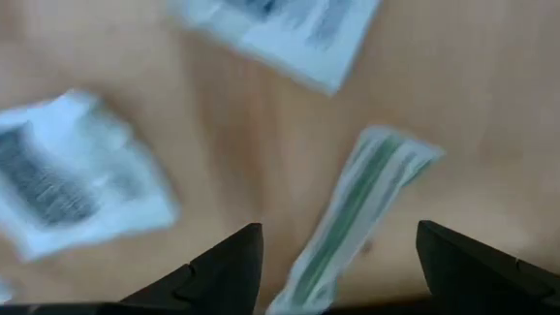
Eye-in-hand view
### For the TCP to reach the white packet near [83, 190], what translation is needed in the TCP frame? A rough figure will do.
Head 9 centimeters to the left, 2 centimeters up and 0 centimeters back.

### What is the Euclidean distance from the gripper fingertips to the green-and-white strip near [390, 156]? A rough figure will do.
Something like 3 centimeters.

